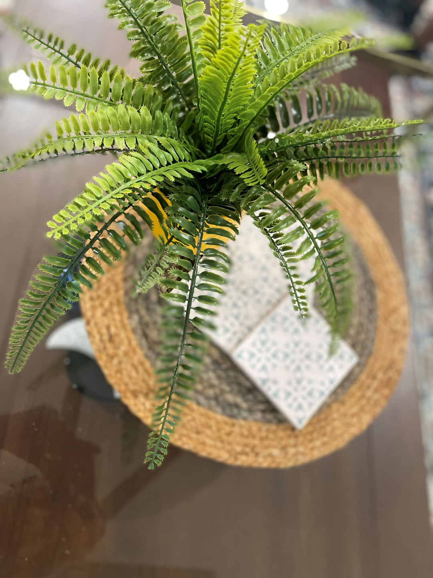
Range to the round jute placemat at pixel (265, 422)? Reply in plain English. Measured from the camera, the round jute placemat at pixel (265, 422) is 65.9 centimetres away.
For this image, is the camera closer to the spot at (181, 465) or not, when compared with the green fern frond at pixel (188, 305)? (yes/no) No
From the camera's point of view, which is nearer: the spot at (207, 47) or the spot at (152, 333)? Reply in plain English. Looking at the spot at (207, 47) and the spot at (152, 333), the camera sits closer to the spot at (207, 47).
